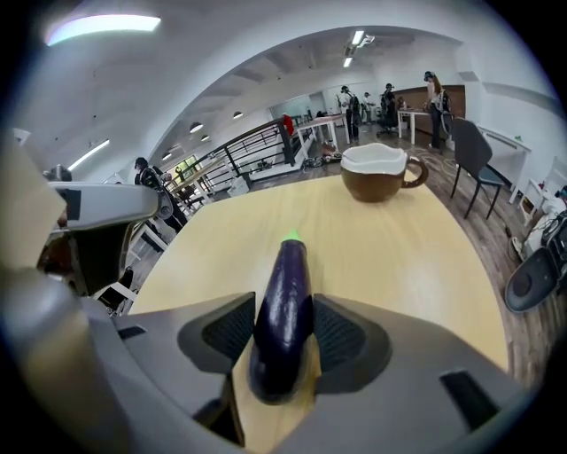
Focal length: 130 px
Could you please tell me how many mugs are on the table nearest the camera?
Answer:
There is one mug on the nearest table.
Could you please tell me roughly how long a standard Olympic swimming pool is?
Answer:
A standard Olympic swimming pool is 50 metres long.
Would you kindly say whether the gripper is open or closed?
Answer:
The gripper is partly open, with its jaws on either side of the eggplant.
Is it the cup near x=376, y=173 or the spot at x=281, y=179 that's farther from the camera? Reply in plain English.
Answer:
I'd go with the spot at x=281, y=179.
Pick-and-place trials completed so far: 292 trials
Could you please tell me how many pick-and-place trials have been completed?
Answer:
292 trials.
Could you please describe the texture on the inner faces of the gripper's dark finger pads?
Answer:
The dark finger pads have a ridged texture.
